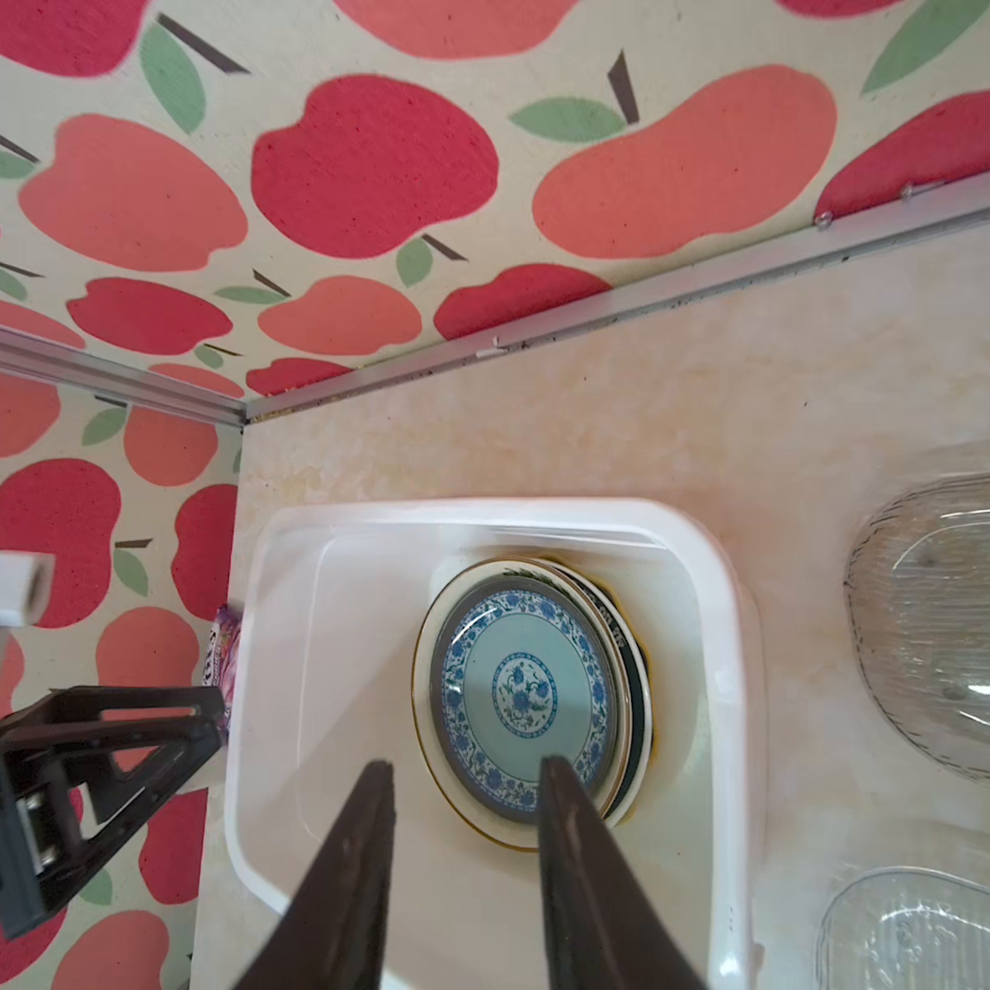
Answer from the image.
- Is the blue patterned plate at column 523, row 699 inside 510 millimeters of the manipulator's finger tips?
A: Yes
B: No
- A: Yes
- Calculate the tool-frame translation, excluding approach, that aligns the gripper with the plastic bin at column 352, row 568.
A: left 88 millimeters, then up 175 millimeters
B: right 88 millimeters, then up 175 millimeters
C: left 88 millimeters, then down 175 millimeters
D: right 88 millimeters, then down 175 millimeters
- C: left 88 millimeters, then down 175 millimeters
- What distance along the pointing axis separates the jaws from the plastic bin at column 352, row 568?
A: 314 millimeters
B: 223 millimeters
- A: 314 millimeters
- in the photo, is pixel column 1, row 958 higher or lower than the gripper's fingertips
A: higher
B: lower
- B: lower
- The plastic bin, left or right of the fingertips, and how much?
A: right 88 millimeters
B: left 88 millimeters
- B: left 88 millimeters
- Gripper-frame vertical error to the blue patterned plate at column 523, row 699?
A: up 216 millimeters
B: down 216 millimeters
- B: down 216 millimeters
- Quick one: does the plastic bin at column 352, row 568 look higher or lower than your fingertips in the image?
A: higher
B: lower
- A: higher
